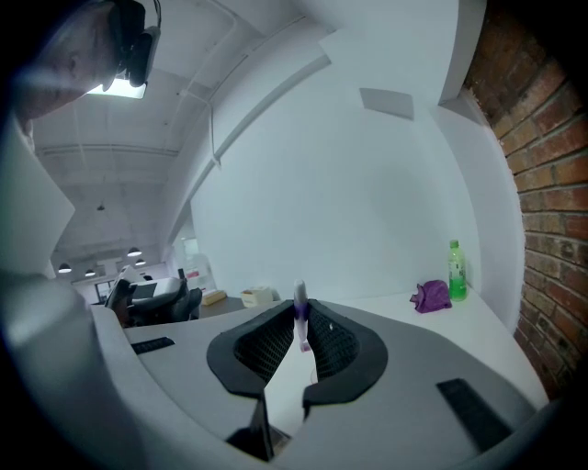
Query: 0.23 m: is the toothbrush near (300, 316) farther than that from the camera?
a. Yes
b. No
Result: b
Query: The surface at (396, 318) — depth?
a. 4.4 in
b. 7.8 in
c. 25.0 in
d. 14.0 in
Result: d
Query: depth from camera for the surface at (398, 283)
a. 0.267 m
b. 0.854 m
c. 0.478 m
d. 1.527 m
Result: c
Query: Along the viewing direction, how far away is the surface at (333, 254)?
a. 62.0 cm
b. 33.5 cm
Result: a
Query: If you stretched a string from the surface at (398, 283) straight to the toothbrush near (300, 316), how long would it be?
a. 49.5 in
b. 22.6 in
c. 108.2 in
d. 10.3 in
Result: b
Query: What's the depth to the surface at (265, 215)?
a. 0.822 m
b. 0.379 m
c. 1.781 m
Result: a
